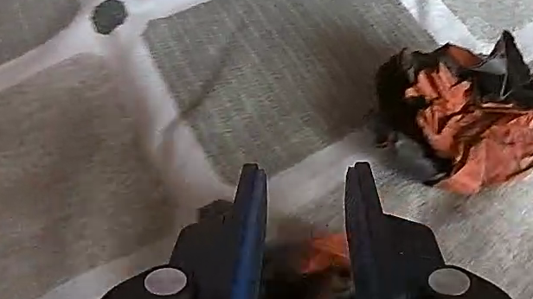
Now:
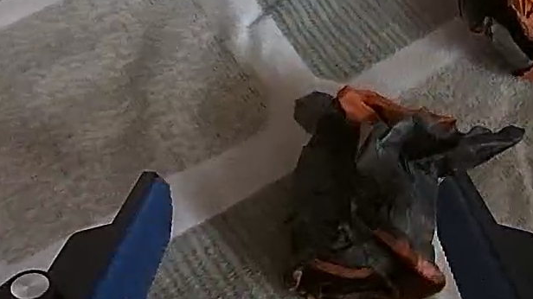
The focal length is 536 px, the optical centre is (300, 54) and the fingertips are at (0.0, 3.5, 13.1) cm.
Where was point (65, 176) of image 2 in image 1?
out of view
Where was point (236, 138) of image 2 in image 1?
[143, 241]
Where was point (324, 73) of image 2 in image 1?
[231, 180]
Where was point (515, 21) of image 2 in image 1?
[422, 137]
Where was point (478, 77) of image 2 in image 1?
[387, 186]
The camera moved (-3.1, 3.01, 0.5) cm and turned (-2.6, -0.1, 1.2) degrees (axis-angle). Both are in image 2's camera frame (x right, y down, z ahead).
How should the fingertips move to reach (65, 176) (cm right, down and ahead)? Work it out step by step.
In image 1: out of view, so can't triangulate
Depth by eye: about 15.0 cm
Right of the camera: about -7.2 cm
Down from the camera: about 3.8 cm
Offset = (right, down, depth) - fingertips = (-7.2, 3.8, 15.0) - (0.0, 3.5, 13.1) = (-7.2, 0.3, 1.9) cm
Is that point where the fingertips would close? no
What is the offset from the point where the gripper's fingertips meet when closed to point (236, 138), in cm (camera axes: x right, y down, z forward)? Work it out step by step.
In image 1: (143, 241)
Lens distortion: too large to triangulate
Depth by eye: about 16.3 cm
Right of the camera = (x - centre x) * depth / focal length = (236 - 300) * 16.3 / 536 = -1.9 cm
Down from the camera = (y - centre y) * depth / focal length = (138 - 54) * 16.3 / 536 = 2.6 cm
Offset = (right, down, depth) - fingertips = (-1.9, 2.6, 16.3) - (0.0, 3.5, 13.1) = (-1.9, -0.9, 3.2) cm
Is that point where the fingertips would close? no
